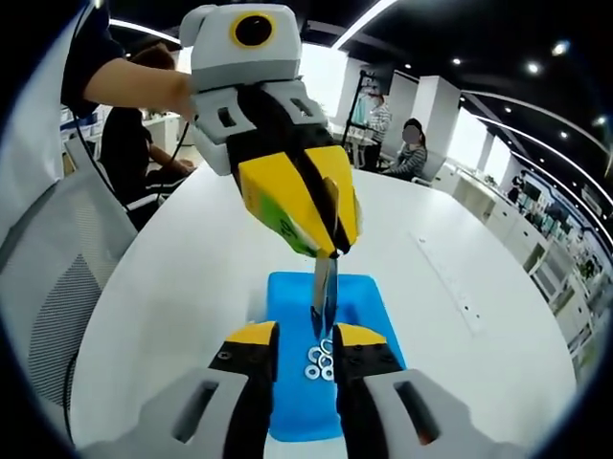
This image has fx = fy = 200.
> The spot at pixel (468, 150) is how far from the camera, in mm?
about 3710 mm
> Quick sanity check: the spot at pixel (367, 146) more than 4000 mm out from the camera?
no
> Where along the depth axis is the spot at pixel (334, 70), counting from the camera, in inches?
about 127.4 in
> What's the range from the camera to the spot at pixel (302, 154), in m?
about 0.089 m
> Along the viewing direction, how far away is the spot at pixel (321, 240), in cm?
about 7.1 cm
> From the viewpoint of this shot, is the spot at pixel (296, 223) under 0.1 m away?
yes
